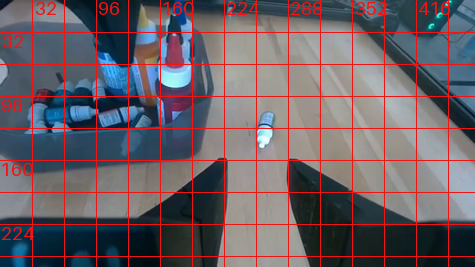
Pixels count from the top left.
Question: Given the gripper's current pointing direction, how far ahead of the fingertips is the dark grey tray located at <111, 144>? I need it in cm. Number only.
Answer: 9.2

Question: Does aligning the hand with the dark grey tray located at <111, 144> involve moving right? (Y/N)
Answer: N

